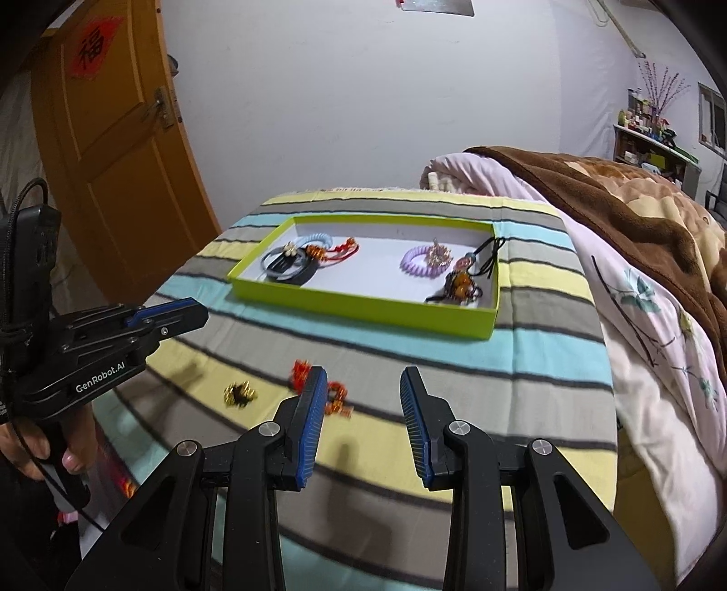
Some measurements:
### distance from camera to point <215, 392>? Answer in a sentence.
The camera sees point <215, 392> at a depth of 217 millimeters.

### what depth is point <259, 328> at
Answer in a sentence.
In camera coordinates, point <259, 328> has a depth of 272 millimeters.

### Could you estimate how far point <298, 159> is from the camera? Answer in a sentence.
The picture puts point <298, 159> at a depth of 1230 millimeters.

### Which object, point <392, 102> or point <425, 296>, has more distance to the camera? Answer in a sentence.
In terms of distance to the camera, between point <392, 102> and point <425, 296> the larger belongs to point <392, 102>.

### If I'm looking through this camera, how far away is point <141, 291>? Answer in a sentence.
The z-distance from the camera to point <141, 291> is 1219 millimeters.

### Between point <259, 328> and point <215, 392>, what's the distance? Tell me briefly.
Straight-line distance, point <259, 328> to point <215, 392>: 81 millimeters.

